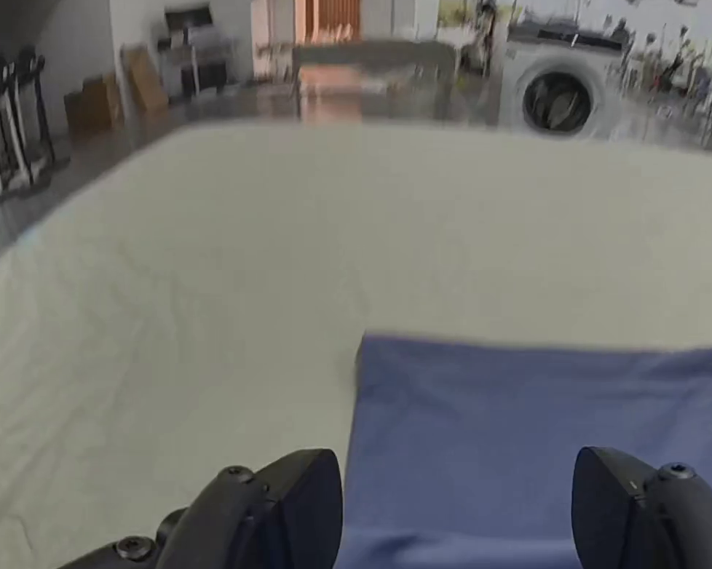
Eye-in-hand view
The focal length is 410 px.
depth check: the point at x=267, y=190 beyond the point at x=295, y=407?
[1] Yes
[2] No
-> [1]
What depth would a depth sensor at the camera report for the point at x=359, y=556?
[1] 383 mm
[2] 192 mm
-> [2]
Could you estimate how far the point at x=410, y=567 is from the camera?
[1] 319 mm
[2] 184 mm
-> [2]
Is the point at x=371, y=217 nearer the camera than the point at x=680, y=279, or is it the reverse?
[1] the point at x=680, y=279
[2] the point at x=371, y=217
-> [1]
